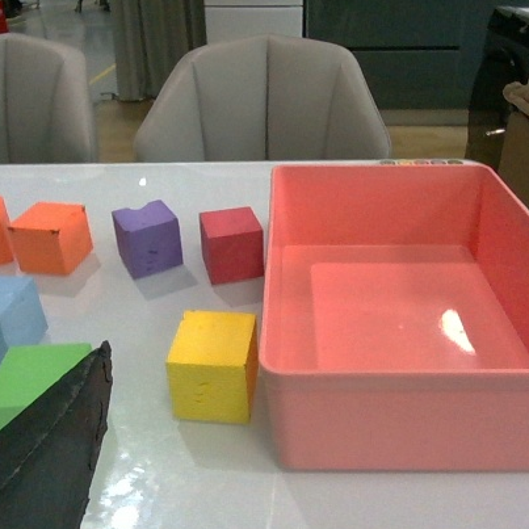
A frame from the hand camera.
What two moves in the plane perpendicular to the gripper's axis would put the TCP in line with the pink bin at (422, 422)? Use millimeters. Move the gripper 93 millimeters right and 201 millimeters down.
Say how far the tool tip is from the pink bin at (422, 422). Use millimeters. The gap is 270 millimeters.
